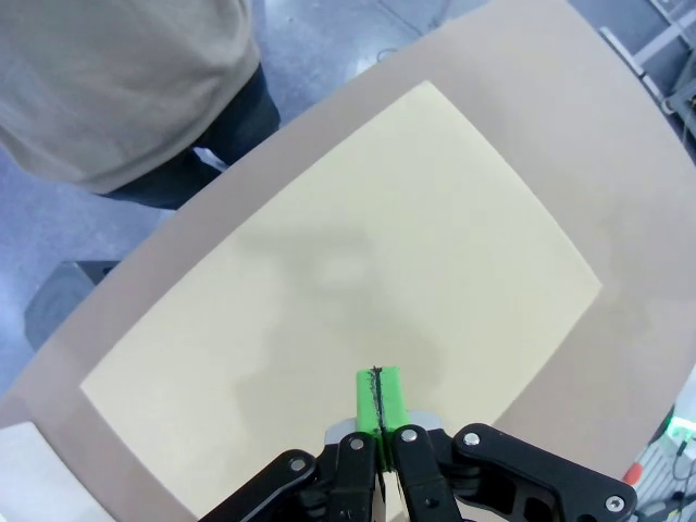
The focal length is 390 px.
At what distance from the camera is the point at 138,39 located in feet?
0.914

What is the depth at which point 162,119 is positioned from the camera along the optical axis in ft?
1.304

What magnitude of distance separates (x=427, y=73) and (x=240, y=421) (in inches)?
15.46

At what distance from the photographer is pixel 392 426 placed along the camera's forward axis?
11.2cm

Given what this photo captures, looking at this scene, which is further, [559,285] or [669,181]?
[669,181]

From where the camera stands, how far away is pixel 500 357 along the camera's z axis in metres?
0.255

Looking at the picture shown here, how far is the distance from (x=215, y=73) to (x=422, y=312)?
36.1 centimetres

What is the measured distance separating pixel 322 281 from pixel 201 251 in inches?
6.58

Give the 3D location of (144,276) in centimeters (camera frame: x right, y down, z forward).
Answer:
(-19.9, 0.9, 34.9)

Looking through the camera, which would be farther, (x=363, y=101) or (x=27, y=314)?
(x=27, y=314)

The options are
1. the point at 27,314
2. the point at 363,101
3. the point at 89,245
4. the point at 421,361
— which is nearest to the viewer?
the point at 421,361

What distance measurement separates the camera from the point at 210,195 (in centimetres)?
36.3

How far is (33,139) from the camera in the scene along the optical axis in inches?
11.83

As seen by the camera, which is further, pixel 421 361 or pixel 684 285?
pixel 684 285

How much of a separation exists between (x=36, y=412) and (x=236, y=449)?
29.4cm

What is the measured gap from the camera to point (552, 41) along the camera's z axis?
434 millimetres

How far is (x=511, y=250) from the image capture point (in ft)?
0.865

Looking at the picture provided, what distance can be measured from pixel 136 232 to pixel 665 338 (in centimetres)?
150.0

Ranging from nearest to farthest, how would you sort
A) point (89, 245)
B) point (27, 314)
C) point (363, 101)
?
point (363, 101), point (27, 314), point (89, 245)

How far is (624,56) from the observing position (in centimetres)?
151.0

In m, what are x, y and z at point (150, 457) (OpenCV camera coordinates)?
(-0.132, 0.126, 0.219)

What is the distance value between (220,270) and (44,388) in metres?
0.294

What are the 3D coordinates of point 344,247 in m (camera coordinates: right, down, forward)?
(-0.003, -0.013, 0.250)
